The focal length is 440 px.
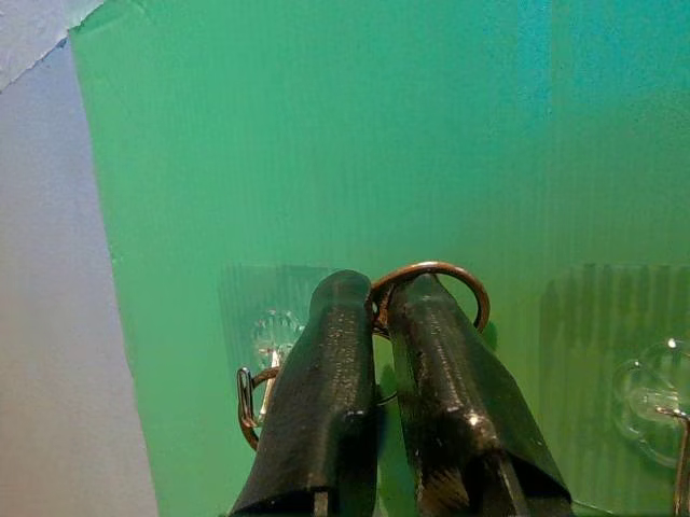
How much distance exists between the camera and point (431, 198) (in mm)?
105

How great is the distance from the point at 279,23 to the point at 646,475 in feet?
0.45

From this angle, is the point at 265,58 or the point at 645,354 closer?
the point at 645,354

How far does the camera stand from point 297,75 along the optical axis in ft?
0.39

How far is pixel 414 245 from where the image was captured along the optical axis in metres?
0.11

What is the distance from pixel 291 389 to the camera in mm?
64

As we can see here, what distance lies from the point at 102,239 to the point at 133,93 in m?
0.06

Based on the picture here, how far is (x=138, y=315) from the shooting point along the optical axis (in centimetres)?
17.7

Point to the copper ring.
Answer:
(431, 270)

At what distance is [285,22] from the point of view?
0.12 metres

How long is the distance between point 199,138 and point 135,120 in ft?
0.10

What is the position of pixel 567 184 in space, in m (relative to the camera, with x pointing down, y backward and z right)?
(-0.014, -0.091, 0.047)

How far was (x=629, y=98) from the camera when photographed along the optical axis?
0.274 feet

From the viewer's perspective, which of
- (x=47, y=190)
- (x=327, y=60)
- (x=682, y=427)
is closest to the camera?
(x=682, y=427)

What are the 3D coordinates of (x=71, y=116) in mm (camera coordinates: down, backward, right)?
(-53, -169, -106)

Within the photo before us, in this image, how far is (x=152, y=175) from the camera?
0.15m

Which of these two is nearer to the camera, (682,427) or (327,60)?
(682,427)

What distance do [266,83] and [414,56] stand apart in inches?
1.74
